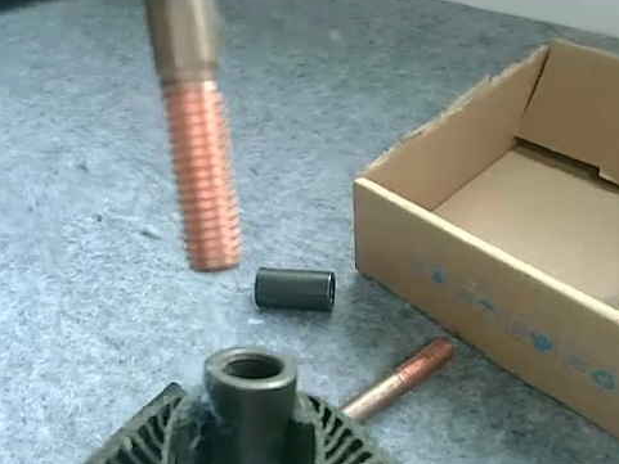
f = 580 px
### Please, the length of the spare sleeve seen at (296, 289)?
~3.5 centimetres

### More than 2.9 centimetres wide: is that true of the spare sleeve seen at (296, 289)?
Nope

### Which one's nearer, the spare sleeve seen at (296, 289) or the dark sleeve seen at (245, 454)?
The dark sleeve

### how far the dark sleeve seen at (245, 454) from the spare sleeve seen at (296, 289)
~14.6 centimetres

